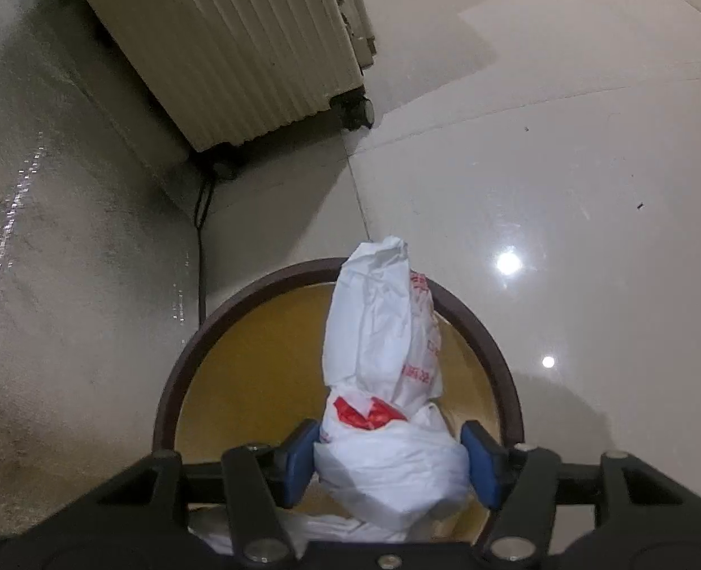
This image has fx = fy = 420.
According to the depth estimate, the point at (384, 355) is 14.6 centimeters from the camera.
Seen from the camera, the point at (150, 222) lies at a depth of 57.6 centimeters.
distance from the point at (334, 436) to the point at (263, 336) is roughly 21.7 centimeters
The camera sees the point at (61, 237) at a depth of 38.3 centimeters.
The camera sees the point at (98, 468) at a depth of 33.4 centimeters.
